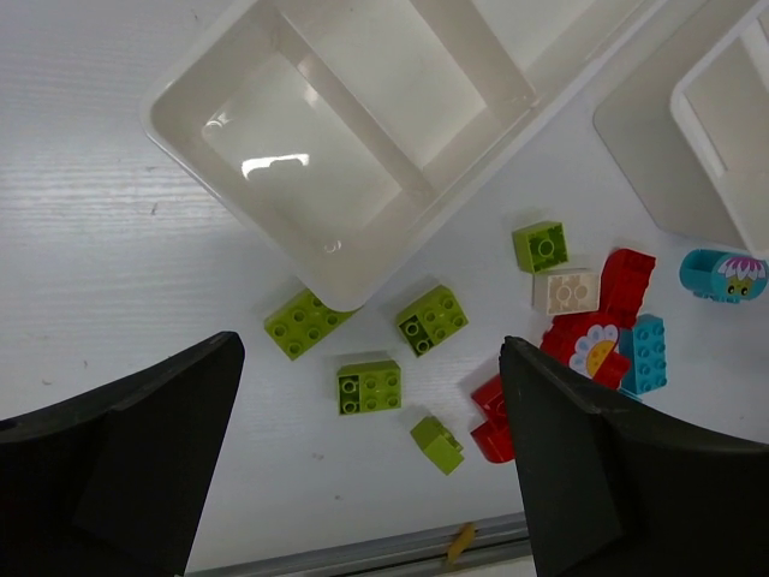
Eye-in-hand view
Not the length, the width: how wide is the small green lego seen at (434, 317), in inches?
2 in, roughly.
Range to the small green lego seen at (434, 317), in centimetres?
About 34 cm.
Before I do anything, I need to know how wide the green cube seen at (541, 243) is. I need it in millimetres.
Around 38 mm, I'd say.
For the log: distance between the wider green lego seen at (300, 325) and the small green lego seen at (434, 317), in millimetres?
roughly 95 mm
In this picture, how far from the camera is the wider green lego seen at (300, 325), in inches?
I'd estimate 12 in.
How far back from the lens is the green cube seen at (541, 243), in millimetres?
That's 349 mm.
